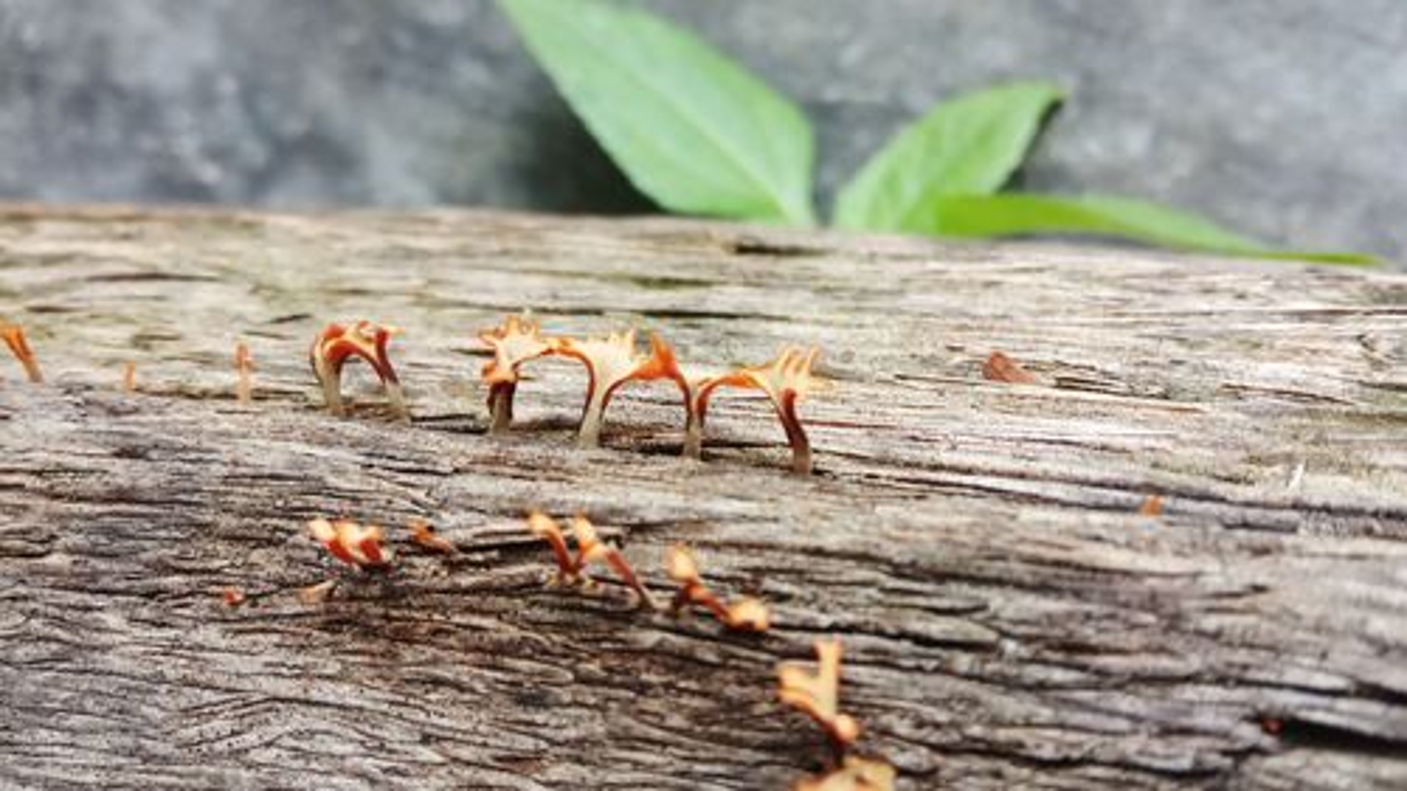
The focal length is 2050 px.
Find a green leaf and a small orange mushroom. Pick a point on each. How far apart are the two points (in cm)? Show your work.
Green leaf: at (1101, 223), depth ≈ 25.0 cm
Small orange mushroom: at (586, 553), depth ≈ 16.0 cm
Gap across the image ≈ 6.7 cm
Depth gap = 25.0 − 16.0 = 9.0 cm
Total distance = √(gap across the image² + depth gap²) = √(6.7² + 9.0²) = 11.2 cm
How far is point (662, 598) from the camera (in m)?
0.167
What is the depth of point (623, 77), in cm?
27.1
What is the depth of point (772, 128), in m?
0.278
